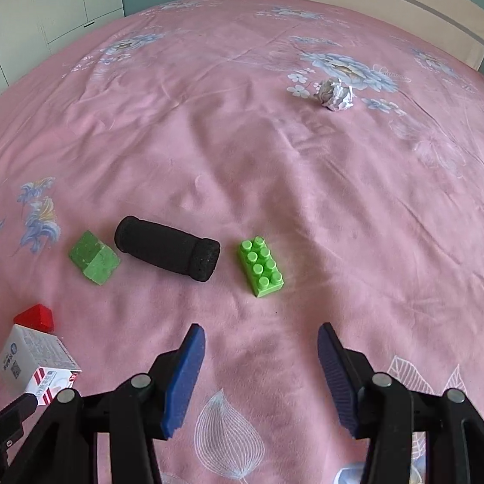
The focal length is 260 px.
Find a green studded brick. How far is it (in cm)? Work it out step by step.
Pixel: (266, 280)
Opposite edges: (250, 240), (271, 293)
Size in pixels = sqrt((271 - 250)^2 + (293 - 240)^2) = 57 px
Actual size: about 4.4 cm
Distance from the camera = focal length * actual size / size in pixels = 260 * 4.4 / 57 = 20.1 cm
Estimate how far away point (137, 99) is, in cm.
31.4
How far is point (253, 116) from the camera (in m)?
0.296
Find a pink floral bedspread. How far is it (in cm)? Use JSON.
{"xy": [404, 214], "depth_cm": 24.8}
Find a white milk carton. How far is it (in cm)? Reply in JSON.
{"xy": [53, 365], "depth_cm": 13.3}
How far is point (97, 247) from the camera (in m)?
0.179
